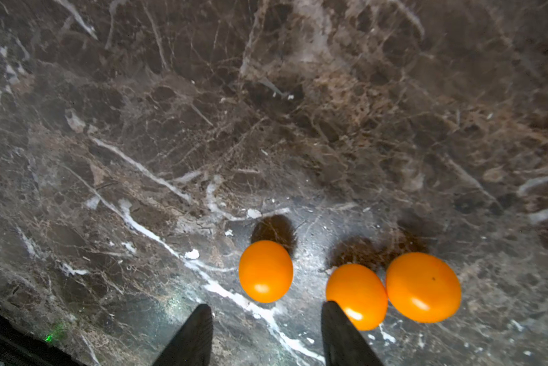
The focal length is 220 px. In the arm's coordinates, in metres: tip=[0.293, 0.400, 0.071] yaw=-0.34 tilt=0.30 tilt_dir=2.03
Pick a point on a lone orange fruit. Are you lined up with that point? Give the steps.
Lone orange fruit: pixel (266, 271)
Where the gripper would land: (280, 269)
Gap right in the image: about -0.008 m
Gap up in the image: about 0.000 m
Image right, in the arm's axes = (cos(yaw), sin(yaw)) = (cos(-0.34), sin(-0.34)) = (0.943, -0.333)
Image up, in the arm's axes = (-sin(yaw), cos(yaw)) = (0.333, 0.943)
Move = gap right * image right + gap up * image up = -0.008 * (0.943, -0.333) + 0.000 * (0.333, 0.943) = (-0.008, 0.003) m
Goal = tip + move = (0.293, 0.400) + (-0.008, 0.003) = (0.285, 0.403) m
Distance to move = sqrt((-0.008)^2 + 0.003^2) = 0.009 m
Lined up (within 0.02 m)? 0.009 < 0.02, so yes
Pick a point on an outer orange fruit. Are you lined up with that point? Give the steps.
Outer orange fruit: pixel (422, 287)
Where the gripper would land: (280, 269)
Gap right in the image: about 0.070 m
Gap up in the image: about 0.003 m
Image right, in the arm's axes = (cos(yaw), sin(yaw)) = (cos(-0.34), sin(-0.34)) = (0.943, -0.333)
Image up, in the arm's axes = (-sin(yaw), cos(yaw)) = (0.333, 0.943)
Move = gap right * image right + gap up * image up = 0.070 * (0.943, -0.333) + 0.003 * (0.333, 0.943) = (0.067, -0.020) m
Goal = tip + move = (0.293, 0.400) + (0.067, -0.020) = (0.360, 0.380) m
Distance to move = sqrt(0.067^2 + (-0.020)^2) = 0.070 m
Lined up (within 0.02 m)? 0.070 >= 0.02, so no
